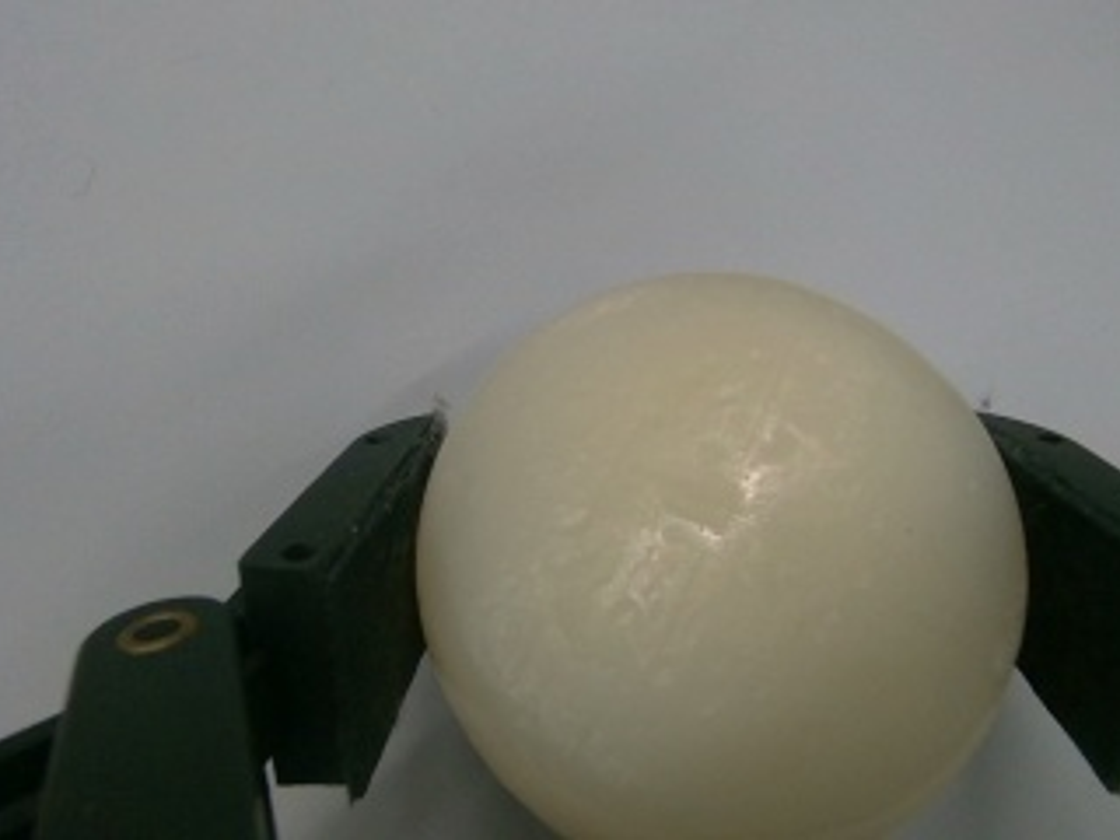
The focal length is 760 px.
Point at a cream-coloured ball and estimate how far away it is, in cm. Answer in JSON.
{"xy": [722, 544], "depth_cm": 6.6}
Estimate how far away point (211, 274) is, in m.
0.132
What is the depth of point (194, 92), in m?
0.151
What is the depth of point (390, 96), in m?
0.151
